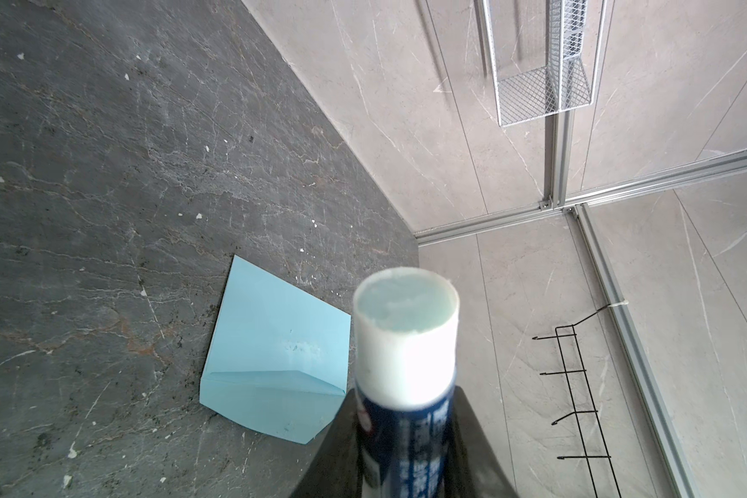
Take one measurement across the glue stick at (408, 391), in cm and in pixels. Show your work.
Real size ≈ 2.2 cm
Edges: (356, 391), (453, 391)
Size in the image = 453 - 356 = 97 px
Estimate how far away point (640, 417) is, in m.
0.587
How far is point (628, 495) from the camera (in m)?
0.550
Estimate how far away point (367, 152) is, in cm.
64.2
